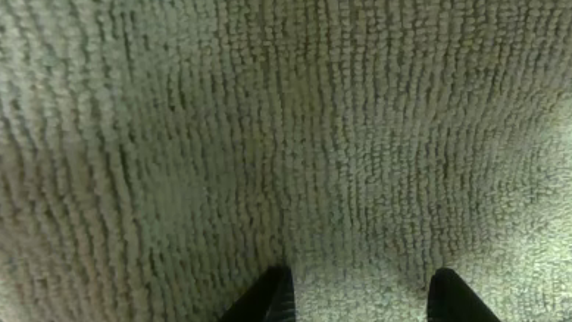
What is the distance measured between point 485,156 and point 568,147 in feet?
0.069

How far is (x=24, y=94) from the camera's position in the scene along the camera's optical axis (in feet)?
0.235

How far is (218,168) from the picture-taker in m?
0.085

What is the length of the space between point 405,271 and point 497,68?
1.75 inches

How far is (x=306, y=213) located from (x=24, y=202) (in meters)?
0.044

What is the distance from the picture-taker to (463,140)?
0.295 ft

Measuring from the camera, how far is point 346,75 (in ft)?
0.267

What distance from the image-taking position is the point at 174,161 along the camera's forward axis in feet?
0.269

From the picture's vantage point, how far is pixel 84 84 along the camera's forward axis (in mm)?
73

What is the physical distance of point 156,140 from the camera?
0.263 ft

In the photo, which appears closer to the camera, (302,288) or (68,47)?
(68,47)

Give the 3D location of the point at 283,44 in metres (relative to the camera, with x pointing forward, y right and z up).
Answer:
(0.079, 0.000, 0.019)

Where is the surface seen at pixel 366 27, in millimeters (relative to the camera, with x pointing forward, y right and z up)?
(79, 14, 23)

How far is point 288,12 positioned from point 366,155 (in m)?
0.029

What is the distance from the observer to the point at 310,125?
0.085m

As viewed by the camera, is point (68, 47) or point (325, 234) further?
point (325, 234)

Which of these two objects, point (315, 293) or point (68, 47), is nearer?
point (68, 47)

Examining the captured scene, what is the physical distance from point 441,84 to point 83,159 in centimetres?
6.1

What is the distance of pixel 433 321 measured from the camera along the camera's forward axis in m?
0.088

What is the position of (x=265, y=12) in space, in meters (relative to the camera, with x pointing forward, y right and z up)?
(0.078, -0.003, 0.024)
